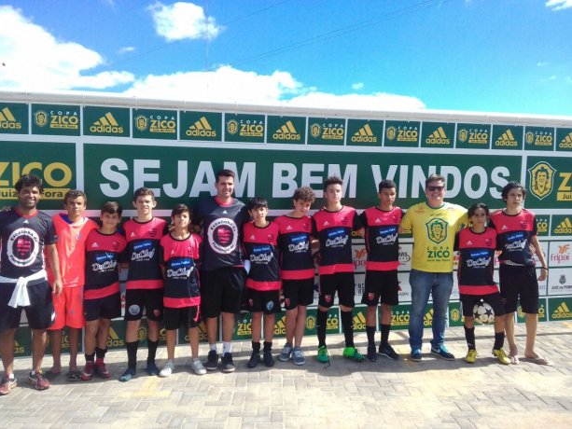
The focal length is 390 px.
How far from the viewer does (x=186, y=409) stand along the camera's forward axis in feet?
11.0

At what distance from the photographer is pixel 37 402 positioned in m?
3.47

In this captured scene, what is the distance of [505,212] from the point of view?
14.6 feet

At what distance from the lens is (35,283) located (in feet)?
11.8

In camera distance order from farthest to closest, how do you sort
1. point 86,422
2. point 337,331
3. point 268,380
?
point 337,331
point 268,380
point 86,422

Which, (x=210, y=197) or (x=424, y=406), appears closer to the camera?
(x=424, y=406)

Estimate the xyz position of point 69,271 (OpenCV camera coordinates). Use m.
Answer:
(-2.11, 0.56, 3.83)

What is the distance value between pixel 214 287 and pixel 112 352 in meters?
1.65

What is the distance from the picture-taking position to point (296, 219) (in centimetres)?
422

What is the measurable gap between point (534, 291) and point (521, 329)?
4.55 feet

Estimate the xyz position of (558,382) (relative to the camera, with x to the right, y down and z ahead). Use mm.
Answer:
(2754, 1702, 3980)

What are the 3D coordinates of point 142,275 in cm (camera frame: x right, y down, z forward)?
(-143, 61, 392)

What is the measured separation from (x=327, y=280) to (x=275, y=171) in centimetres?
141

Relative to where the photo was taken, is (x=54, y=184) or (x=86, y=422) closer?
(x=86, y=422)

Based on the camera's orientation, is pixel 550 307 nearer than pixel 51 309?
No

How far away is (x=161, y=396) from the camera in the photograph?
3583 millimetres

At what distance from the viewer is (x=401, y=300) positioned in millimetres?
4990

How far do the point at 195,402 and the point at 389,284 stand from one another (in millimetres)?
2291

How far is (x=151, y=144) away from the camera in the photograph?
4.37 meters

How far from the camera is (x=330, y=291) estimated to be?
4251mm

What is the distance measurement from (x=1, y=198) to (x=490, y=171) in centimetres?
571

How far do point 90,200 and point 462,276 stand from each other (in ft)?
13.7

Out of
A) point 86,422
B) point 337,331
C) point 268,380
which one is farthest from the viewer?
point 337,331
